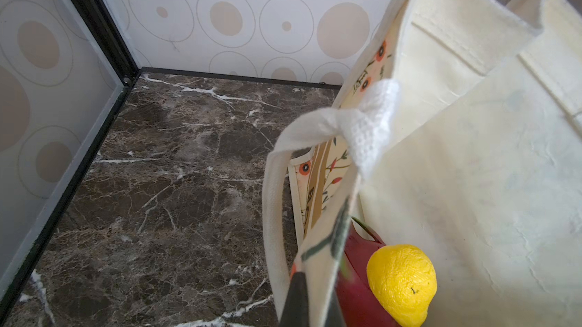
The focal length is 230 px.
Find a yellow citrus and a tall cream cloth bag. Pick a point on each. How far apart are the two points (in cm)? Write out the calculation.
Yellow citrus: pixel (399, 269), depth ≈ 19.0 cm
Tall cream cloth bag: pixel (503, 179), depth ≈ 19.5 cm
Gap across the image ≈ 11.2 cm
Depth gap = 19.5 - 19.0 = 0.5 cm
Distance = √(gap across the image² + depth gap²) = √(11.2² + 0.5²) = 11.2 cm
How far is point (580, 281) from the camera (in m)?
0.175
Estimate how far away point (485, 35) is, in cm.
11.8
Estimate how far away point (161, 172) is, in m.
0.356
